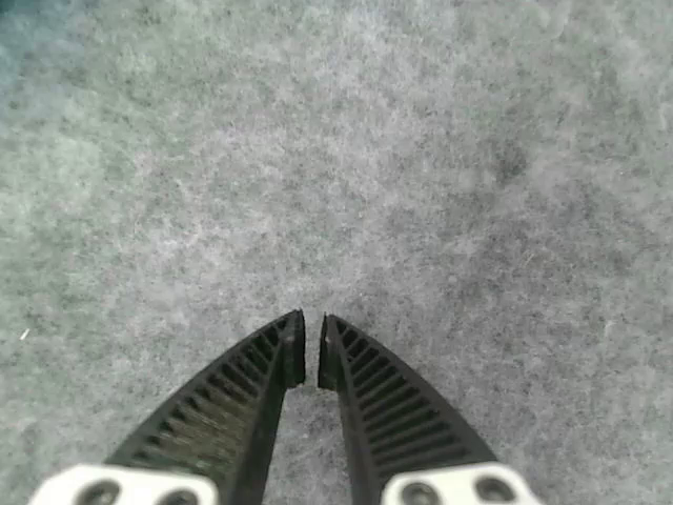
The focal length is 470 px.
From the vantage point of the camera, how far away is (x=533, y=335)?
0.142 metres

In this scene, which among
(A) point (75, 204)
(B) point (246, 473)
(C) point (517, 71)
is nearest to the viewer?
(B) point (246, 473)

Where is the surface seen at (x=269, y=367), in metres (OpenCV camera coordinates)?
(-0.017, 0.026, 0.106)

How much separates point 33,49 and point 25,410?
0.098 m

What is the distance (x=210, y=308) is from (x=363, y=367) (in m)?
0.048

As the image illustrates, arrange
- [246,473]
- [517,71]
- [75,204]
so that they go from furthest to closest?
[517,71]
[75,204]
[246,473]

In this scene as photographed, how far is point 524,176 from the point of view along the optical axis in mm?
147

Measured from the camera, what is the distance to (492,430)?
0.454ft

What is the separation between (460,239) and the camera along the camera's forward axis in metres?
0.142

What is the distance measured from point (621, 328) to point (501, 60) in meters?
0.092

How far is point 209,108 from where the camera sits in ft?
0.449

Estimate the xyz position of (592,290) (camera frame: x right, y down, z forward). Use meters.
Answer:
(0.076, 0.012, 0.147)

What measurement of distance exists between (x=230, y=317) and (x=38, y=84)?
0.274 ft

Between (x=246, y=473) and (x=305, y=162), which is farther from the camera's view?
(x=305, y=162)

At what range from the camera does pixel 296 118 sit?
0.459 ft

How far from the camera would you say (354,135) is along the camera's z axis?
0.142 m

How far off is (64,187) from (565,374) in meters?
0.153

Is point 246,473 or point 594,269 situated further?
point 594,269

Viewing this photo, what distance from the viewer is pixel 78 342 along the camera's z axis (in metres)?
0.126

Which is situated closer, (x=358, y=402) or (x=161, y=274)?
(x=358, y=402)

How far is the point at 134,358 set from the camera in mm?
128

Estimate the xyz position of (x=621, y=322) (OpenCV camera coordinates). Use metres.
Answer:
(0.085, 0.021, 0.147)
